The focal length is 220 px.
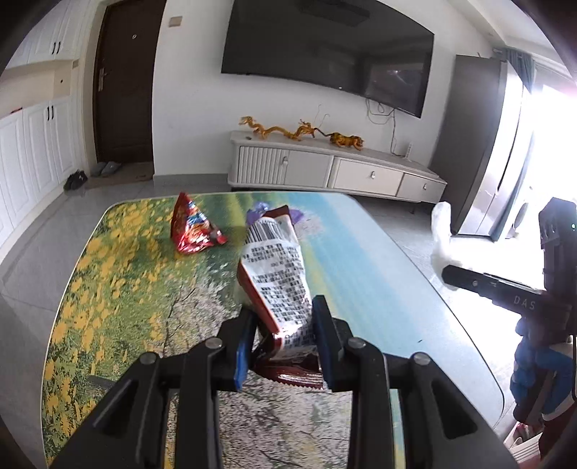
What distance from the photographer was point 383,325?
25.0cm

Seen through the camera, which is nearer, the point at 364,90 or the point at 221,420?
the point at 221,420

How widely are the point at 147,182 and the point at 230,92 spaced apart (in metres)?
0.961

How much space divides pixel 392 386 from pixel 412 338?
0.745ft

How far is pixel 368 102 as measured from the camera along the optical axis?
4.425ft

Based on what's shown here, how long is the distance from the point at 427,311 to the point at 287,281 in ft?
0.922

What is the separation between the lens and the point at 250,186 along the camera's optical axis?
132.1cm

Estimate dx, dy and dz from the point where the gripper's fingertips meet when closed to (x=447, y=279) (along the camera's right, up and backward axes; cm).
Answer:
(15.7, 0.0, -4.1)

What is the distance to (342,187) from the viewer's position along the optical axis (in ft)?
4.765

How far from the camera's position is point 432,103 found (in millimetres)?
1369

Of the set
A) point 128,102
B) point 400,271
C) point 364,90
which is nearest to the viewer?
point 400,271

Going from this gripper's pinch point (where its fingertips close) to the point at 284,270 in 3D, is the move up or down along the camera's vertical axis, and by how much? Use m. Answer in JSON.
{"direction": "up", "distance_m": 0.021}

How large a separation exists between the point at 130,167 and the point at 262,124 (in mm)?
1415

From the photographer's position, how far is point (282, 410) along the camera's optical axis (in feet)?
0.523

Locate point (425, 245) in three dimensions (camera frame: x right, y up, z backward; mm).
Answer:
(990, -13, -1342)

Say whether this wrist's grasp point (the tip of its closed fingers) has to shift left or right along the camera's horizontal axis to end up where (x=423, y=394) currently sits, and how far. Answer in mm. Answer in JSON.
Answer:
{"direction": "right", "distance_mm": 42}

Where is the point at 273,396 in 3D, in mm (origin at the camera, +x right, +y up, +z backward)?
(-12, -142, -170)

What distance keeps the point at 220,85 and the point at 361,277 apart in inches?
55.98

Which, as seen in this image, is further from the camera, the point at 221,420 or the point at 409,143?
the point at 409,143

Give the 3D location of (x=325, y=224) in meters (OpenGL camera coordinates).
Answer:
(0.076, 0.036, -0.419)

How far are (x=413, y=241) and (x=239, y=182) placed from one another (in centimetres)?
121.7

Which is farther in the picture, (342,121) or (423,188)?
(423,188)

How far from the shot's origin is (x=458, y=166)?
1425 millimetres

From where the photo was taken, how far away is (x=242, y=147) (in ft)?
3.770

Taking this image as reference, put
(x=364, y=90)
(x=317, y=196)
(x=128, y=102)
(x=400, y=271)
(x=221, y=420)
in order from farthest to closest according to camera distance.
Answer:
(x=128, y=102), (x=364, y=90), (x=317, y=196), (x=400, y=271), (x=221, y=420)

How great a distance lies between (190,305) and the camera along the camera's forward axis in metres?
0.236

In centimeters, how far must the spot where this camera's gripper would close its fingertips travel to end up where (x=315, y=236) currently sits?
26.2
